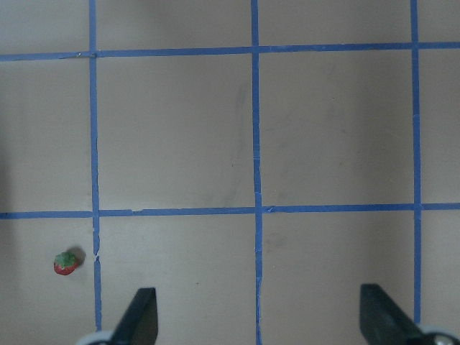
Moving straight along its axis, the tool tip reaches the level of the strawberry after thirty centimetres.
To grasp the strawberry, the jaws have to slide left.
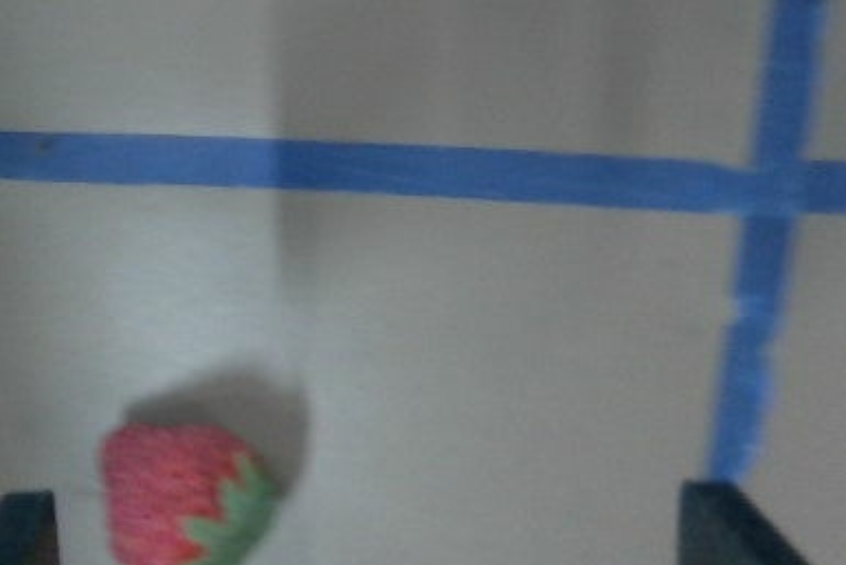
To grasp the strawberry, the jaws have to slide left.
